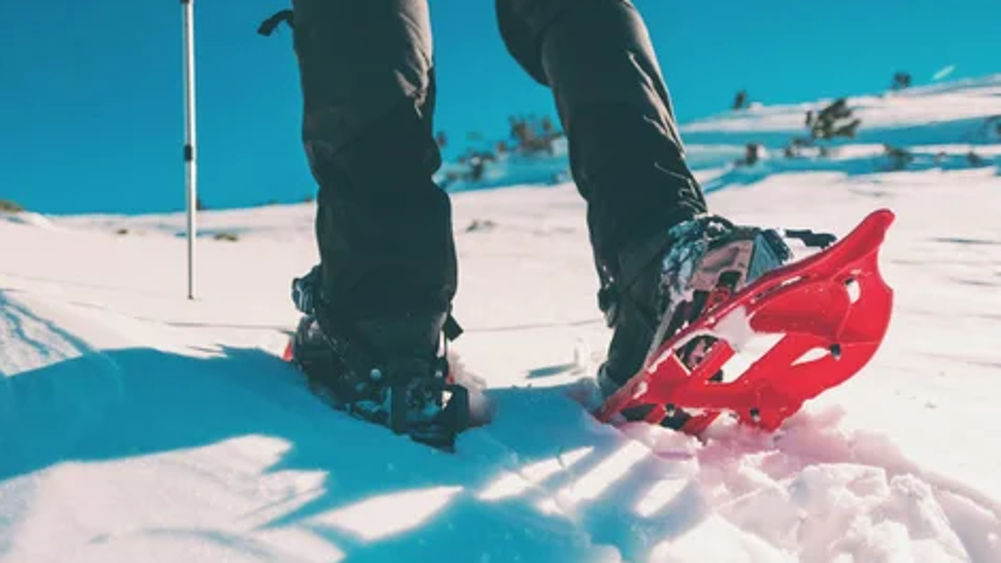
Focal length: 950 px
The width across the hiking boot at <679, 287> works out to 4.9 inches.
